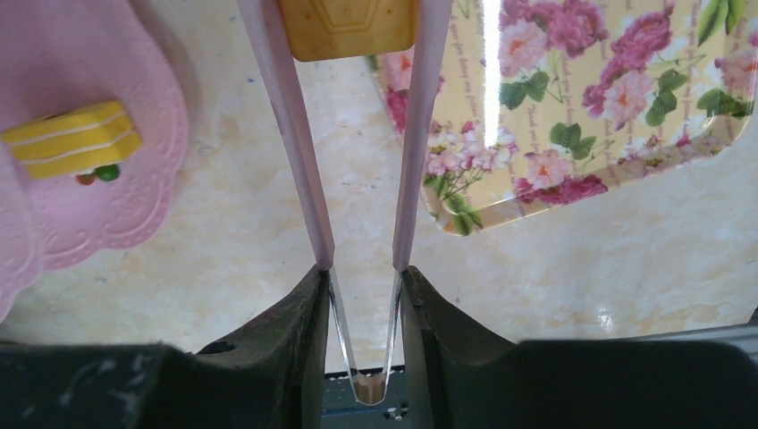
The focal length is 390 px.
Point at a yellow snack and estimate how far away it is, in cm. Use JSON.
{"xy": [74, 142], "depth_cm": 23.1}
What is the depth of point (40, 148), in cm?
23.4
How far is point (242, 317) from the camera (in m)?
0.364
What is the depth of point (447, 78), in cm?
24.1
